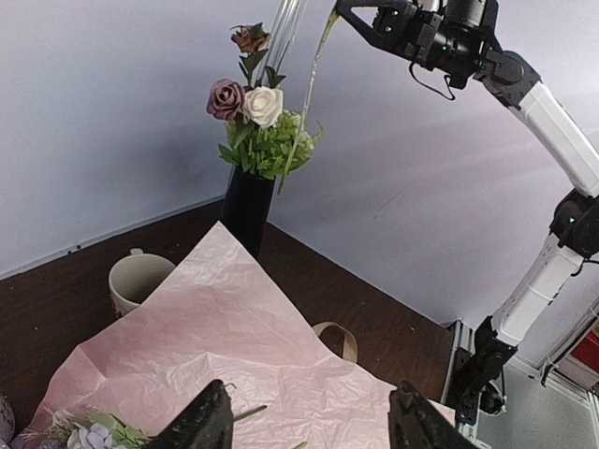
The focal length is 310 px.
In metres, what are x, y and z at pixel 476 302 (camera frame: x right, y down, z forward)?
(0.417, 0.170, 0.687)

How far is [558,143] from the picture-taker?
31.2cm

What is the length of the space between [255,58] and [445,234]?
54.7cm

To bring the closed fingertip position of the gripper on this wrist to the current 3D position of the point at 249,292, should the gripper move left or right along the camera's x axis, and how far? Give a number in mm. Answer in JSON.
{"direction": "left", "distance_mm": 73}

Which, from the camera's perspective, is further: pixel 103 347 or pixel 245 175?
pixel 245 175

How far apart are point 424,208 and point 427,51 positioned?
44.8cm

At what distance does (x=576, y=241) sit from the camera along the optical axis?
340mm

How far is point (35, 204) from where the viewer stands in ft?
1.325

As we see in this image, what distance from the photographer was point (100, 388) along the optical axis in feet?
1.034

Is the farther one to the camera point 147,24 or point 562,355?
point 562,355

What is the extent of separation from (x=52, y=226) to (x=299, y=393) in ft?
1.720

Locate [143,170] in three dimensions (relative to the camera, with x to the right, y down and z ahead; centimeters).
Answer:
(-34.8, -13.3, 60.2)

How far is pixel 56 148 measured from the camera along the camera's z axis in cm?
40.2

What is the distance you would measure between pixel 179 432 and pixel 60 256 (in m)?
0.611

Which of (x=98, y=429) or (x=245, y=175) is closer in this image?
(x=98, y=429)

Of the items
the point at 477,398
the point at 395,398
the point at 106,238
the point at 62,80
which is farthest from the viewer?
the point at 106,238

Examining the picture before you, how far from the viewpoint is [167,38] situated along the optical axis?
479 mm

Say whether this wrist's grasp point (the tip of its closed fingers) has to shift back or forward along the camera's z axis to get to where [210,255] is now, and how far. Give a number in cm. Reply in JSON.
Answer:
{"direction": "forward", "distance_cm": 26.0}

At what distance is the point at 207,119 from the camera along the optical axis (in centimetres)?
69.3

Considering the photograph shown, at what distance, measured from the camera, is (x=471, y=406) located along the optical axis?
46.7 centimetres

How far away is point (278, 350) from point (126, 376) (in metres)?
0.222

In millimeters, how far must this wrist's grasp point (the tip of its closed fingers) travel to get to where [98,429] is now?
245

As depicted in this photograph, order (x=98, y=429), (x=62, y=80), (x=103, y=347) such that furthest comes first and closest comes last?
(x=62, y=80) > (x=103, y=347) > (x=98, y=429)

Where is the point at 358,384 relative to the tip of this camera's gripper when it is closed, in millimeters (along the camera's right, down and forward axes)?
(83, 194, 376)

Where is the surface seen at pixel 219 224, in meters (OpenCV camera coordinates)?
(-0.104, -0.010, 0.365)

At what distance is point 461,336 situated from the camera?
66.7cm

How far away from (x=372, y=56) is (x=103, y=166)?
0.619m
